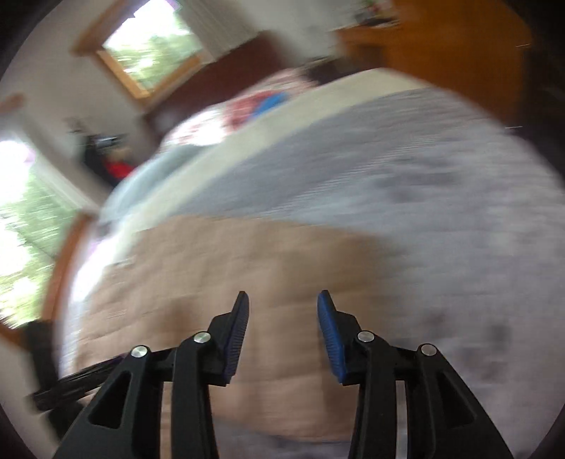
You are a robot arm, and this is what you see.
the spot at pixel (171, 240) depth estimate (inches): 12
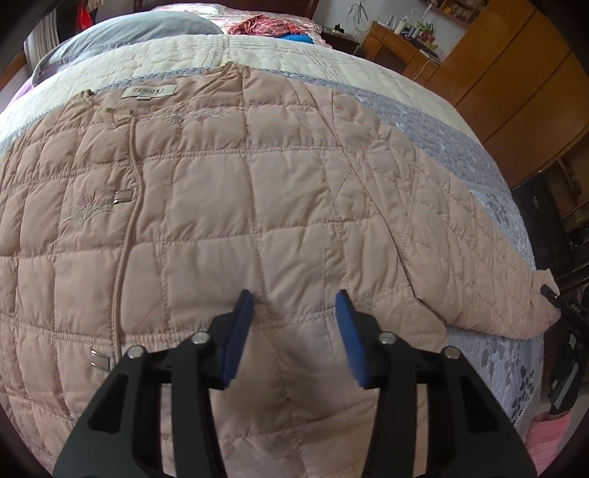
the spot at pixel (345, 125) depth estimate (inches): 8
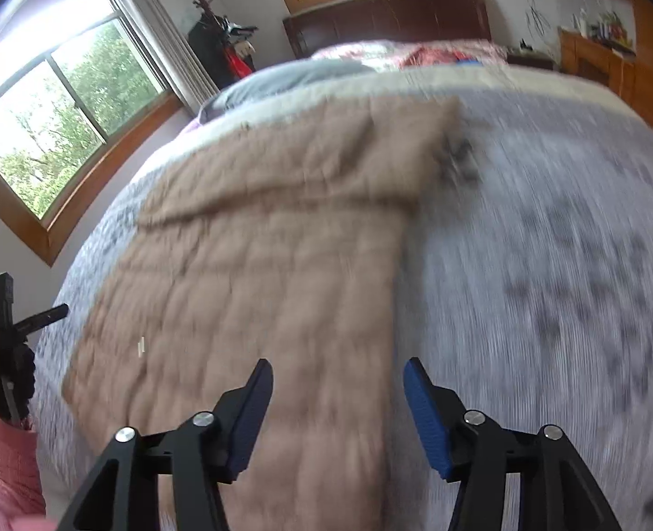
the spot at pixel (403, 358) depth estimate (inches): 6
